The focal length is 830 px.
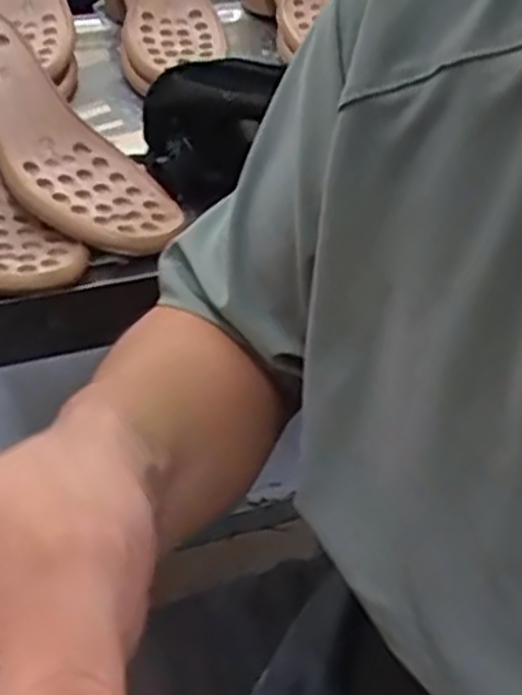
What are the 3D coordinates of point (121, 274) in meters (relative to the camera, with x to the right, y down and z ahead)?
(-0.088, -0.046, 0.517)

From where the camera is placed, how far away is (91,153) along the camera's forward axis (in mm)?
569

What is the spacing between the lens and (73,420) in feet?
0.768

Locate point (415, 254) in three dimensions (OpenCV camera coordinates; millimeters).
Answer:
(55, -33, 298)

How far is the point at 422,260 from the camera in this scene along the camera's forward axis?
296 mm

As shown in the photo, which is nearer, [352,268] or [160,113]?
[352,268]

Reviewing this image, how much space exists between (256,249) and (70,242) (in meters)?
0.200

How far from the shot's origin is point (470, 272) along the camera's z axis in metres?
0.284

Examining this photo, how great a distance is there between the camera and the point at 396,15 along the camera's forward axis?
11.24 inches

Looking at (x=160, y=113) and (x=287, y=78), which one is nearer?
(x=287, y=78)

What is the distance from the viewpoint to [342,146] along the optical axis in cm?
30.7

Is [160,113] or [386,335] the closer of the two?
[386,335]

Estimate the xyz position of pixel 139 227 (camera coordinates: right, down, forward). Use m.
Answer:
(-0.079, -0.078, 0.528)

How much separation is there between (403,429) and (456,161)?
10.4 centimetres

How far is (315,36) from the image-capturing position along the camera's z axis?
33.2cm

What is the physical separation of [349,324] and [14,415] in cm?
31.6

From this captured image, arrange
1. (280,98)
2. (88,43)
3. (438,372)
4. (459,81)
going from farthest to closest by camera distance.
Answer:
(88,43), (280,98), (438,372), (459,81)

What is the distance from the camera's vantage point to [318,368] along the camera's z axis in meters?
0.356

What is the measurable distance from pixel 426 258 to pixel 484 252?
0.023 meters

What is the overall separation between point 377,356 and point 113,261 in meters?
0.252

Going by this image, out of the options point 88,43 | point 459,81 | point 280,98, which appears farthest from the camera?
point 88,43

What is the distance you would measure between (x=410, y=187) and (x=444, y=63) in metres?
0.044

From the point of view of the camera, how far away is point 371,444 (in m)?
0.339
